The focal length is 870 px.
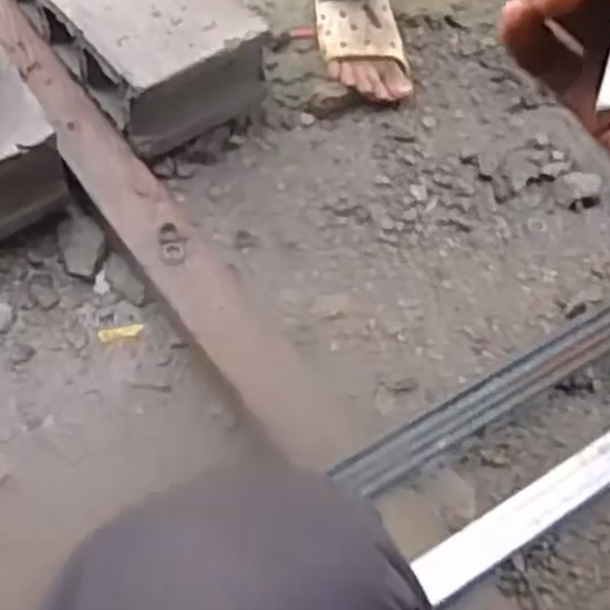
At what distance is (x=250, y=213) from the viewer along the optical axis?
105.2 centimetres

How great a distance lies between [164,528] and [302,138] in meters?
0.846

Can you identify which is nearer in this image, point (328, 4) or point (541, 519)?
point (541, 519)

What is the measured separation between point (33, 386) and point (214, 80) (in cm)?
40.7

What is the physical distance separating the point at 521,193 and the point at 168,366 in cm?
48.0

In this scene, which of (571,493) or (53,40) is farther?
(53,40)

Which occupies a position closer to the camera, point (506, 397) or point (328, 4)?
point (506, 397)

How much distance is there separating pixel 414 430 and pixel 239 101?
1.521 feet

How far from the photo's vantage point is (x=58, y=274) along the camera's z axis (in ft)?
3.245

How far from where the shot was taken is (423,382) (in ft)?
3.152

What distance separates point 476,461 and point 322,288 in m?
0.244

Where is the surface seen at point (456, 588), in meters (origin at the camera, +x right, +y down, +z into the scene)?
(0.121, 0.229, 0.775)

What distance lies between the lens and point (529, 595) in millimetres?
848

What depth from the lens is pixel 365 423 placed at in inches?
36.16

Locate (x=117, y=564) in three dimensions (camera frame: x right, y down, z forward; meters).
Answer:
(-0.067, 0.090, 0.316)

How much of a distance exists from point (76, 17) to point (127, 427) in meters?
0.486

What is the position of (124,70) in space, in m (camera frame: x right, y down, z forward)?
(-0.207, -0.269, 0.960)

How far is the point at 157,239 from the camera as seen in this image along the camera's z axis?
3.089ft

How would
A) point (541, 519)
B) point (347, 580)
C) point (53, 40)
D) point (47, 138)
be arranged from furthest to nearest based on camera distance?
point (53, 40) > point (47, 138) > point (541, 519) > point (347, 580)

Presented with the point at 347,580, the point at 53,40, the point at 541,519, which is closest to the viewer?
the point at 347,580

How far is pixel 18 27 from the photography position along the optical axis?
1092mm

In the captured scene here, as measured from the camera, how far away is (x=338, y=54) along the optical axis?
3.659 feet

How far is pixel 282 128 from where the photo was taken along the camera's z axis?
3.645 ft
